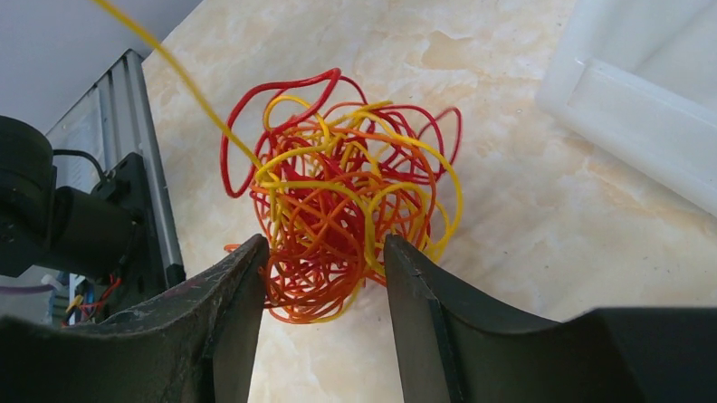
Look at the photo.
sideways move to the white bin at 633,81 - 0.113 metres right
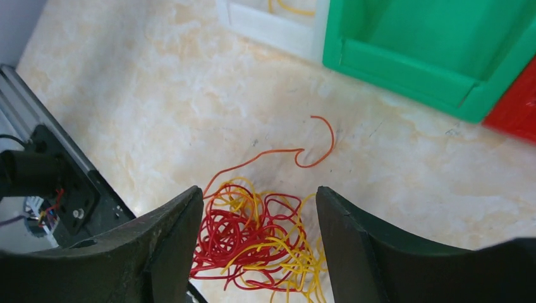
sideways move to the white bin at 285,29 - 0.019 metres right
